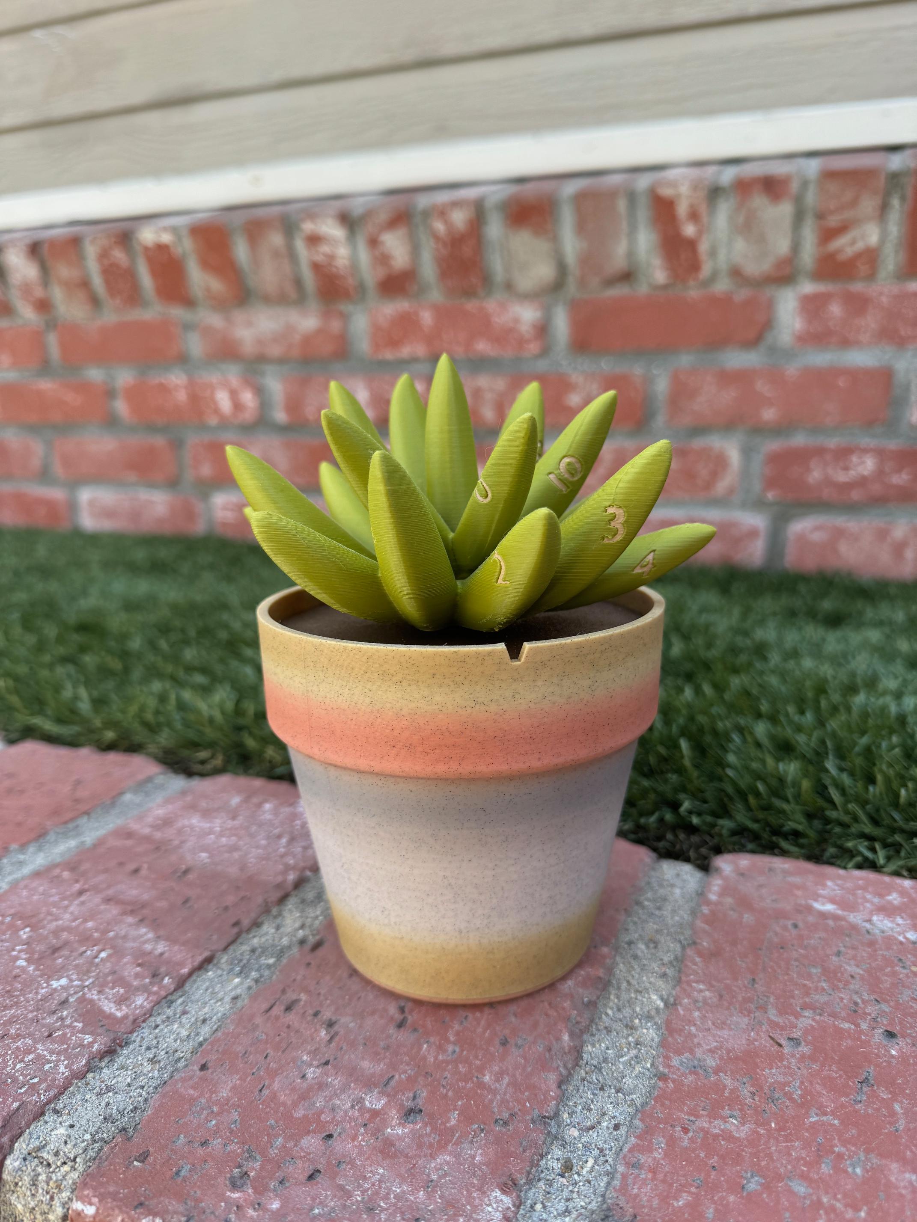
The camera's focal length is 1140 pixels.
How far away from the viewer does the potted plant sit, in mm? 195 millimetres.
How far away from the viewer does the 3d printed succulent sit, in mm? 215 millimetres.
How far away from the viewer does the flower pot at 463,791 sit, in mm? 203 millimetres.
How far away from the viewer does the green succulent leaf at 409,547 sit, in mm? 194 millimetres.
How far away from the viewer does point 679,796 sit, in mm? 286 millimetres.
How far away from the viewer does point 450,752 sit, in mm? 198 millimetres.
